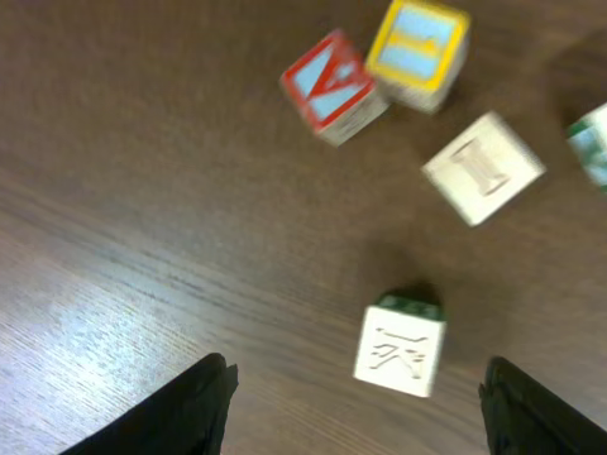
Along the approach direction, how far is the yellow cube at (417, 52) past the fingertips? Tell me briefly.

98 mm from the fingertips.

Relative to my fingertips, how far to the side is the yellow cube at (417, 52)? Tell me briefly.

From here, 24 mm to the right.

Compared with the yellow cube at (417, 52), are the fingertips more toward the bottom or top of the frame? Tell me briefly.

The fingertips are nearer the bottom of the frame than the yellow cube at (417, 52).

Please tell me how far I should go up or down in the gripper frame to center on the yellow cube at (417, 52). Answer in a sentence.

I'd say 67 mm up.

